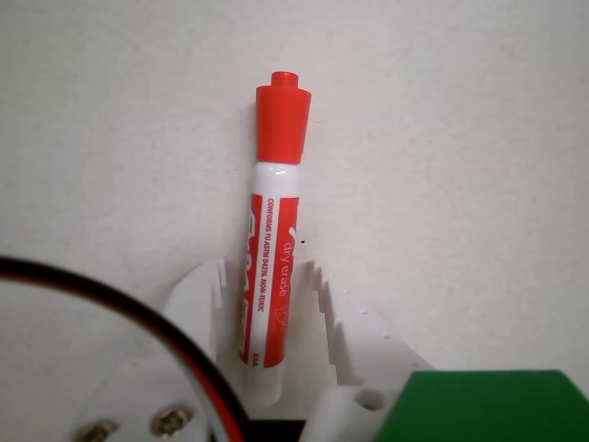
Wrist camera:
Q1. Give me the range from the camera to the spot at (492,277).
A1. The camera is 14.3 centimeters from the spot at (492,277).

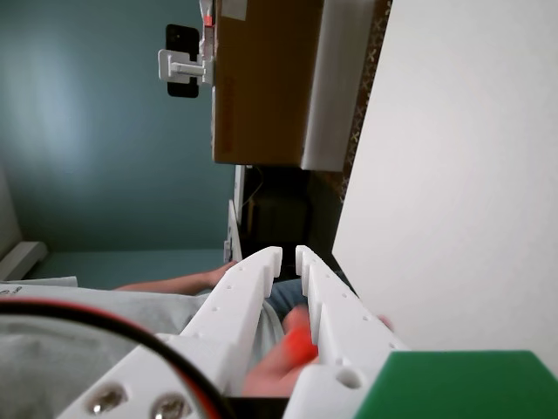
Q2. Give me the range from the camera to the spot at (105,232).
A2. The camera is 331.4 centimeters from the spot at (105,232).

